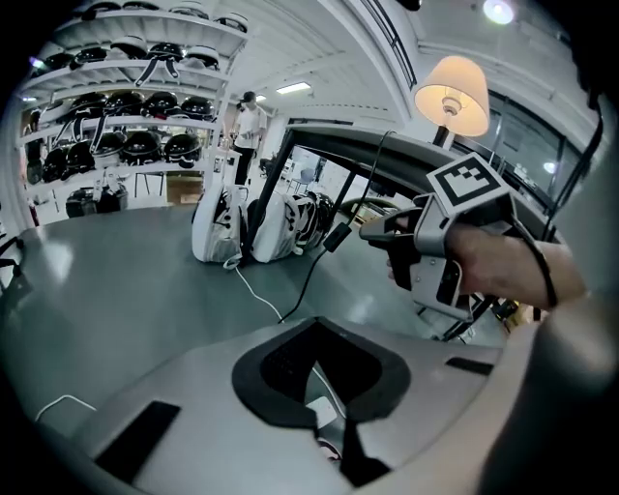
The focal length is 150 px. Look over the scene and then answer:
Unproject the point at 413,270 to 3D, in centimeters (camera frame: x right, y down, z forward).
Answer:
(11.0, 2.5, 14.2)

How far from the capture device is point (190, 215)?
978mm

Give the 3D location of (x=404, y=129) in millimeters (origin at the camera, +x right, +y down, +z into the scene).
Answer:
(2049, -2651, 2428)

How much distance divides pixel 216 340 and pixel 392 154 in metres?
0.781

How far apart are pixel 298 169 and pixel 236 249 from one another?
387.8 centimetres

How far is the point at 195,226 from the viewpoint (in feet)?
1.936

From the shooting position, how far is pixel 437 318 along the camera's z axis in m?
1.001

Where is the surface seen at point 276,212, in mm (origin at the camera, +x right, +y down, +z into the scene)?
(-197, -186, 756)

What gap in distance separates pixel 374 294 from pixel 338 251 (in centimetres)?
50.8

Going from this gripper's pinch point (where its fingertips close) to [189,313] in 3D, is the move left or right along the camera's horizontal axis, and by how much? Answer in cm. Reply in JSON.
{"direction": "left", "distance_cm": 51.6}

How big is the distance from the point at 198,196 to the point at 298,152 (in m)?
4.229

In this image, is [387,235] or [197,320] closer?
[387,235]

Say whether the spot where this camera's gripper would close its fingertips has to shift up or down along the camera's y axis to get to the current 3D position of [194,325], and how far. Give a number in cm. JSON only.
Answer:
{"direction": "down", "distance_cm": 25.5}

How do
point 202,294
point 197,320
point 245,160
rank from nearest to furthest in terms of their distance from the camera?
point 197,320
point 202,294
point 245,160

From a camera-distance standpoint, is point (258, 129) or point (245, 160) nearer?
point (258, 129)

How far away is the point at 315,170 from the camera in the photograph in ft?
13.187

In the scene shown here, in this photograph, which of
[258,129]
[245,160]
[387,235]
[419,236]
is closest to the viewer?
[419,236]

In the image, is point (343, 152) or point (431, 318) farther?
point (431, 318)

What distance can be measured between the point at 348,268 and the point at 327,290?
37.4 cm

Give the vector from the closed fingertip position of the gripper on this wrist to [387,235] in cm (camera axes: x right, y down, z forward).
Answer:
(9.0, -6.9, 7.1)

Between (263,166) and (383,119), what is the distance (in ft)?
12.062

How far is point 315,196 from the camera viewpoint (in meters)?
1.050

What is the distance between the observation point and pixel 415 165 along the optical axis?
0.225 metres

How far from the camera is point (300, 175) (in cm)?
374.7

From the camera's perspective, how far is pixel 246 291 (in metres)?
0.670

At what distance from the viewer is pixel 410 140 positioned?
0.618 ft

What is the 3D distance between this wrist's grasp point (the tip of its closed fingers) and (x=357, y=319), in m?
0.786
